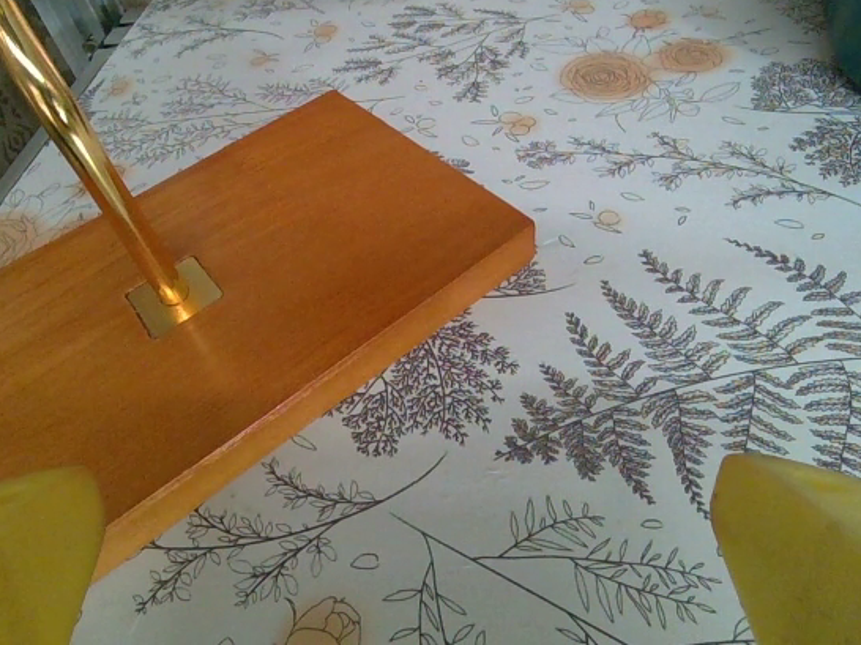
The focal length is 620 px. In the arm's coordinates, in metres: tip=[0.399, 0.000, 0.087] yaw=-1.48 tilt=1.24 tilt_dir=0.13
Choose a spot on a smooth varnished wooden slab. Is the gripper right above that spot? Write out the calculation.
Smooth varnished wooden slab: at (278, 235)
Where the gripper would land: (442, 623)
Error right in the image ≈ -0.048 m
Error up in the image ≈ 0.118 m
Image right, in the arm's axes = (cos(yaw), sin(yaw)) = (cos(-1.48), sin(-1.48)) = (0.091, -0.996)
Image up, in the arm's axes = (-sin(yaw), cos(yaw)) = (0.996, 0.091)
Move = error right · image right + error up · image up = -0.048 · (0.091, -0.996) + 0.118 · (0.996, 0.091) = (0.113, 0.059) m
Goal = tip + move = (0.399, 0.000) + (0.113, 0.059) = (0.512, 0.059) m
Distance to move = √(0.113² + 0.059²) = 0.127 m
Lined up (within 0.02 m)? 0.127 ≥ 0.02, so no
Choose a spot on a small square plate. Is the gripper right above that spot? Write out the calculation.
Small square plate: at (199, 283)
Where the gripper would land: (442, 623)
Error right in the image ≈ -0.072 m
Error up in the image ≈ 0.099 m
Image right, in the arm's axes = (cos(yaw), sin(yaw)) = (cos(-1.48), sin(-1.48)) = (0.091, -0.996)
Image up, in the arm's axes = (-sin(yaw), cos(yaw)) = (0.996, 0.091)
Move = error right · image right + error up · image up = -0.072 · (0.091, -0.996) + 0.099 · (0.996, 0.091) = (0.092, 0.081) m
Goal = tip + move = (0.399, 0.000) + (0.092, 0.081) = (0.491, 0.081) m
Distance to move = √(0.092² + 0.081²) = 0.123 m
Lined up (within 0.02 m)? 0.123 ≥ 0.02, so no
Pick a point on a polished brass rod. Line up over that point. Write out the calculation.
Polished brass rod: at (41, 93)
Where the gripper would land: (442, 623)
Error right in the image ≈ -0.083 m
Error up in the image ≈ 0.093 m
Image right, in the arm's axes = (cos(yaw), sin(yaw)) = (cos(-1.48), sin(-1.48)) = (0.091, -0.996)
Image up, in the arm's axes = (-sin(yaw), cos(yaw)) = (0.996, 0.091)
Move = error right · image right + error up · image up = -0.083 · (0.091, -0.996) + 0.093 · (0.996, 0.091) = (0.085, 0.091) m
Goal = tip + move = (0.399, 0.000) + (0.085, 0.091) = (0.484, 0.091) m
Distance to move = √(0.085² + 0.091²) = 0.125 m
Lined up to begin with (within 0.02 m)? 0.125 ≥ 0.02, so no
